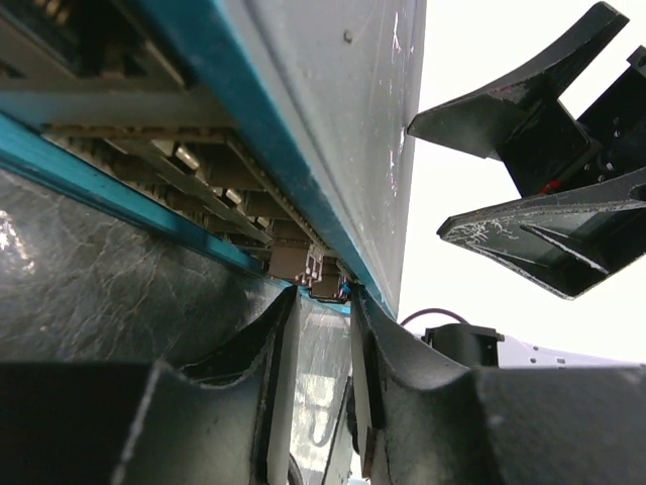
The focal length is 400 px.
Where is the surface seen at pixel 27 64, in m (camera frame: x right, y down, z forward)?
(-0.027, -0.016, 0.035)

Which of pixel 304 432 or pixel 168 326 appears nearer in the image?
pixel 168 326

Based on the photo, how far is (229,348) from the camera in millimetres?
88

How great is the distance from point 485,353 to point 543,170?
0.252m

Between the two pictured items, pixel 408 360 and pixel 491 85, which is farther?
pixel 491 85

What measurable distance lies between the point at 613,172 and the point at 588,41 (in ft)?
0.236

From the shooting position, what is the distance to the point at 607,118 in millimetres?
221

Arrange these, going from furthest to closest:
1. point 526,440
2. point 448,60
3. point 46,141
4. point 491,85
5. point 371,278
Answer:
1. point 448,60
2. point 491,85
3. point 371,278
4. point 46,141
5. point 526,440

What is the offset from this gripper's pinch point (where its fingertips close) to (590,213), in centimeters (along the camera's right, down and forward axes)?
(12.0, -3.2, 2.7)

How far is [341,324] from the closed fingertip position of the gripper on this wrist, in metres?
0.183

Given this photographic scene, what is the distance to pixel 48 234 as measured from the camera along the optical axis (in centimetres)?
6.1

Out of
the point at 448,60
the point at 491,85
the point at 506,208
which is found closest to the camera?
the point at 506,208

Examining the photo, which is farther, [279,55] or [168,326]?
[168,326]

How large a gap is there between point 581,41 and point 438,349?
0.328m

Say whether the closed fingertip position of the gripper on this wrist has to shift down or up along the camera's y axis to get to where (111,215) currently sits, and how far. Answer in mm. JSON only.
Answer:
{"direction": "up", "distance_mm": 24}

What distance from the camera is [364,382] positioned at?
85 mm

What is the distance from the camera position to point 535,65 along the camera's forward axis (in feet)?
0.743

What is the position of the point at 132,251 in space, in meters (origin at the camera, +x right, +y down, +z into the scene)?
(-0.039, 0.001, 0.079)

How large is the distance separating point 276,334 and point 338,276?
3.1 cm

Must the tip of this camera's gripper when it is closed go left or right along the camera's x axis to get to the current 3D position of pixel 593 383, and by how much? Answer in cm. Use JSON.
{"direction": "right", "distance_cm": 2.4}

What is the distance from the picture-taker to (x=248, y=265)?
0.125 m

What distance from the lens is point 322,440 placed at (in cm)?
29.0

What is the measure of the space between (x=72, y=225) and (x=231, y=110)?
46 mm

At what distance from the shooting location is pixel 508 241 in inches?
7.47

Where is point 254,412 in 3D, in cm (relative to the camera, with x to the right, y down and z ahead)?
(-1.1, 2.4, 5.6)

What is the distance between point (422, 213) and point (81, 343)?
0.660 m

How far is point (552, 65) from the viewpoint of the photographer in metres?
0.219
